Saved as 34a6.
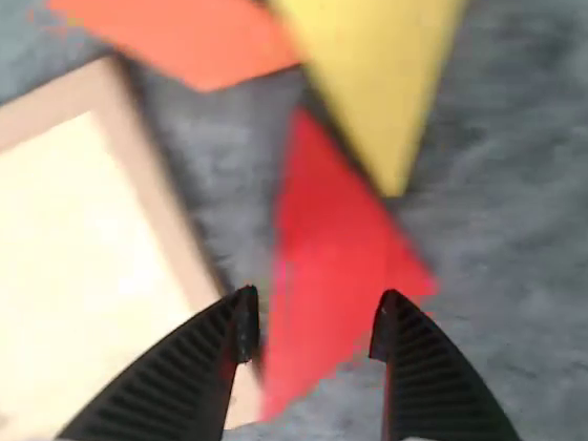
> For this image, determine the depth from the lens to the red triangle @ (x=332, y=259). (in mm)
Maybe 157 mm.
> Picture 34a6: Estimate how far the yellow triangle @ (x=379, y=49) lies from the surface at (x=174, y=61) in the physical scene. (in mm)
It comes to 57 mm.
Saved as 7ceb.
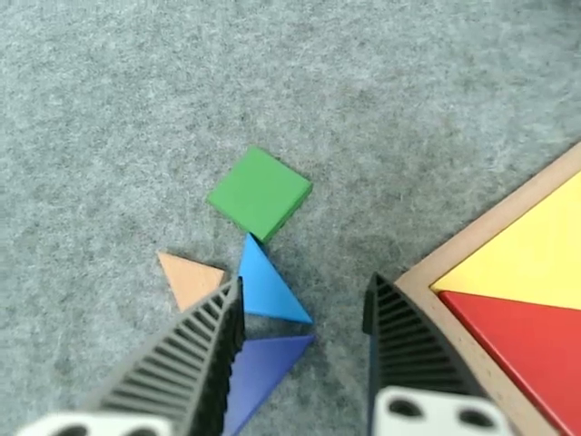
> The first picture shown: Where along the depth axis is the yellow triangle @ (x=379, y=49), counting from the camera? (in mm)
126 mm, roughly.
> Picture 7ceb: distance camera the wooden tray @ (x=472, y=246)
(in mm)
Estimated at 167 mm.
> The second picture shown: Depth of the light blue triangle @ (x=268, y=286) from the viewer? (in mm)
The camera is 170 mm from the light blue triangle @ (x=268, y=286).
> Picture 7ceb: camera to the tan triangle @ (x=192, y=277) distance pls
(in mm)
I'd say 175 mm.
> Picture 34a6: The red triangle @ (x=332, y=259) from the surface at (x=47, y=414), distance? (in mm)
About 127 mm apart.
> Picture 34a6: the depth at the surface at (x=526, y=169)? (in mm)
It's about 143 mm away.
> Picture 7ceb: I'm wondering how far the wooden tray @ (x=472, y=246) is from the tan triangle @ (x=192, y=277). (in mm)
Estimated: 116 mm.
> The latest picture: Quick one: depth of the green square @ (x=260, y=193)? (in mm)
Approximately 185 mm.
